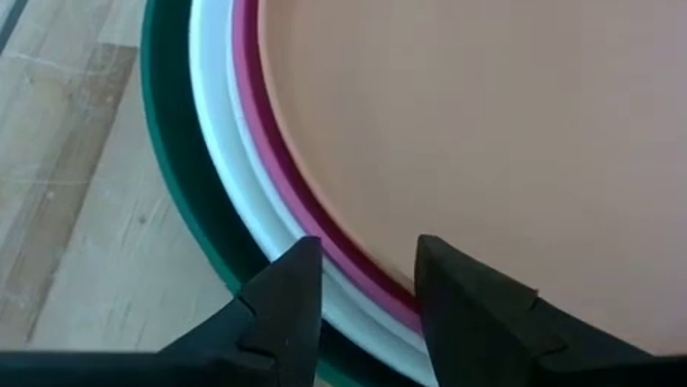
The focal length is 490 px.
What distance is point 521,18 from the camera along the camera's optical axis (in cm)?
14.6

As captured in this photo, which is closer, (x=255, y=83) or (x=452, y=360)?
(x=452, y=360)

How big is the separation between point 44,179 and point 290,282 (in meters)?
0.138

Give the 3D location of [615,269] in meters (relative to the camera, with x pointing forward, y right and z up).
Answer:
(0.124, 0.068, -0.019)

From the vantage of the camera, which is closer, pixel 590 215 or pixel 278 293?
pixel 278 293

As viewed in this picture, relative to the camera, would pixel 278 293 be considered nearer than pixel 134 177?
Yes

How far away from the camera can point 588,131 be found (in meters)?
0.136

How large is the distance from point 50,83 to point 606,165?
199 mm

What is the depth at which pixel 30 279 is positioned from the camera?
6.29 inches

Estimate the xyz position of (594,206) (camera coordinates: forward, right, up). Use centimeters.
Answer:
(12.9, 6.5, -0.3)

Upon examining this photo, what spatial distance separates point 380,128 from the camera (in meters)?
0.133

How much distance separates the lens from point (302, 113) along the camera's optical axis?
133 mm

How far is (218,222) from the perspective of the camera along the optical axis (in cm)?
13.3

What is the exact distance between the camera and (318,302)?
0.095m

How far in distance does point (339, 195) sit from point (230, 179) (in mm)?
30

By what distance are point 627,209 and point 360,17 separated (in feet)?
0.296

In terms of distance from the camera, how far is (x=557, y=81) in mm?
140

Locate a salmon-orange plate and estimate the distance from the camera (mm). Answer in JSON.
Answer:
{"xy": [543, 80], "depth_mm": 140}
